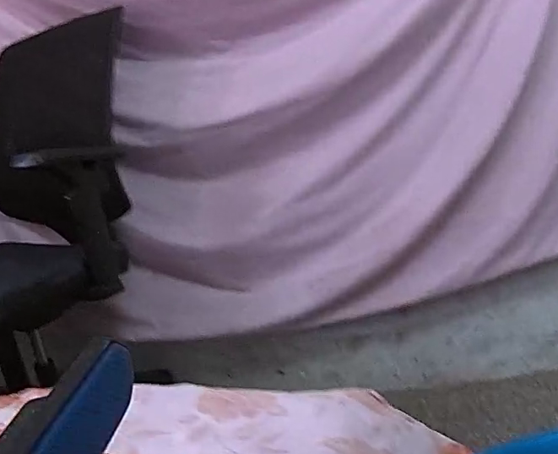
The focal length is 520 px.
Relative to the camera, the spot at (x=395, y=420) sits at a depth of 0.370 m.
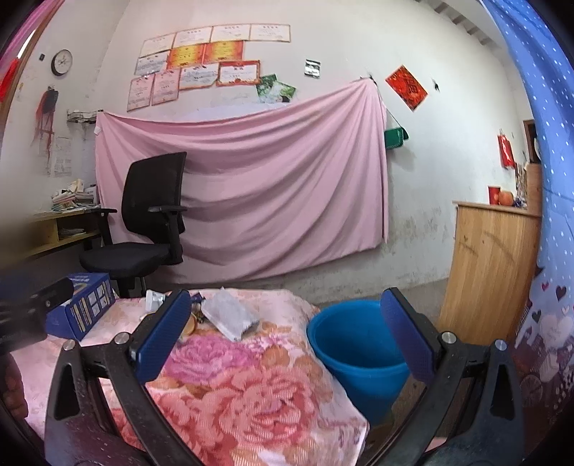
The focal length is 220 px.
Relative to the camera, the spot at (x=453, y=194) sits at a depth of 1.373 m.
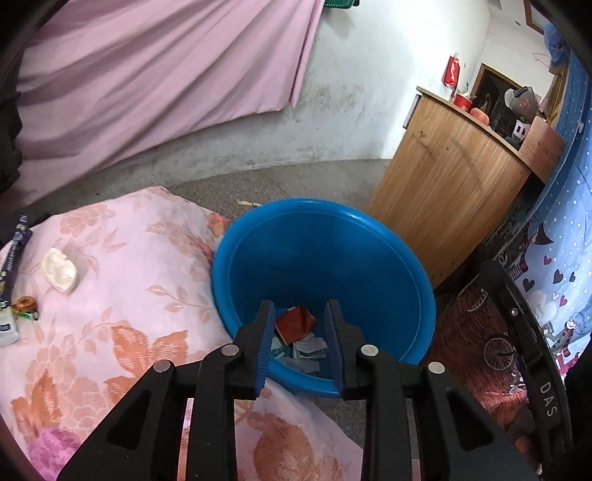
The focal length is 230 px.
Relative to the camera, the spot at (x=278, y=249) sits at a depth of 0.329 m.
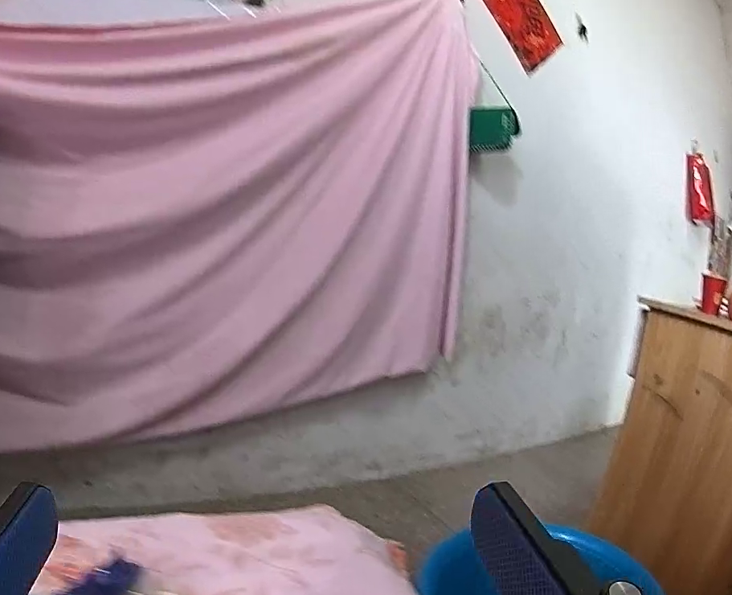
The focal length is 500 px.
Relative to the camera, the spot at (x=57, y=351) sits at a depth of 0.849 m.
